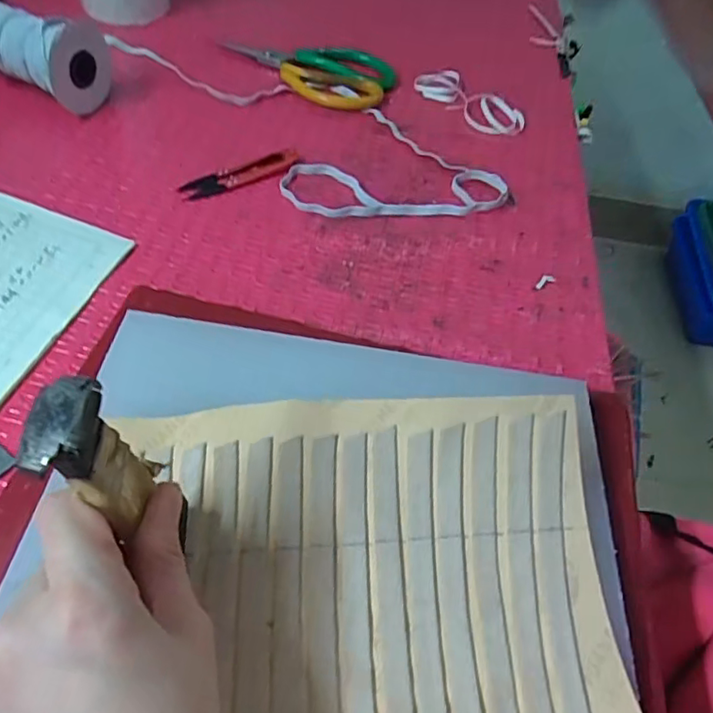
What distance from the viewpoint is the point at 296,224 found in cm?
44.2

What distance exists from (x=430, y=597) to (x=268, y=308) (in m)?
0.216

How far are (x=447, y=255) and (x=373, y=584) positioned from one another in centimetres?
26.5

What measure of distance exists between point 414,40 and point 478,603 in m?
0.871

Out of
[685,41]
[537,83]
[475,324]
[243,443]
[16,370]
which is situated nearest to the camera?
[685,41]

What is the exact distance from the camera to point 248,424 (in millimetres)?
264

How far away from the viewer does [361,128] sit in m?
0.526

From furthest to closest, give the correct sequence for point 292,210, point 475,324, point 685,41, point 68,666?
1. point 292,210
2. point 475,324
3. point 685,41
4. point 68,666

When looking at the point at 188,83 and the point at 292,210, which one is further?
the point at 188,83

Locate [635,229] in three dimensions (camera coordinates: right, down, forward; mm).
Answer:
(750, -338, 1629)

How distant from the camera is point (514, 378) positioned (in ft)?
1.054

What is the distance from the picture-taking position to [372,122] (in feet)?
1.737

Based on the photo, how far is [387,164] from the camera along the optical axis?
0.494 meters

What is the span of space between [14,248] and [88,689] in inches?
13.26

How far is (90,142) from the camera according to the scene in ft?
1.580

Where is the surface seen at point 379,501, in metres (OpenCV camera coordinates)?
(0.010, 0.064, 0.253)

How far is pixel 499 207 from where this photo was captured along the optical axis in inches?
18.48

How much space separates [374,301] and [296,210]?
4.20 inches

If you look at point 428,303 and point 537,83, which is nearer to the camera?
point 428,303

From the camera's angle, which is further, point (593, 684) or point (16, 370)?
point (16, 370)

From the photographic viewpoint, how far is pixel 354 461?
0.258m

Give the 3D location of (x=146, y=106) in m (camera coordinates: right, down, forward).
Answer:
(-0.186, -0.219, 0.517)

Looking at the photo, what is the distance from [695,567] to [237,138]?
1.665ft
